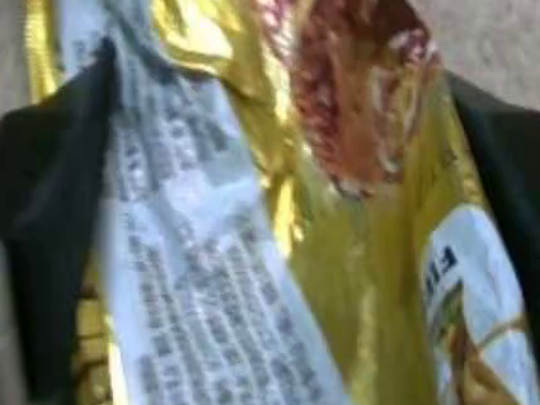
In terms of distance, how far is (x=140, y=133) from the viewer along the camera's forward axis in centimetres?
11.6

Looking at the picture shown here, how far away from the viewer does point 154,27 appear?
0.391ft

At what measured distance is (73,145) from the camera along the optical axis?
0.310ft

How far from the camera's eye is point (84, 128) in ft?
0.33
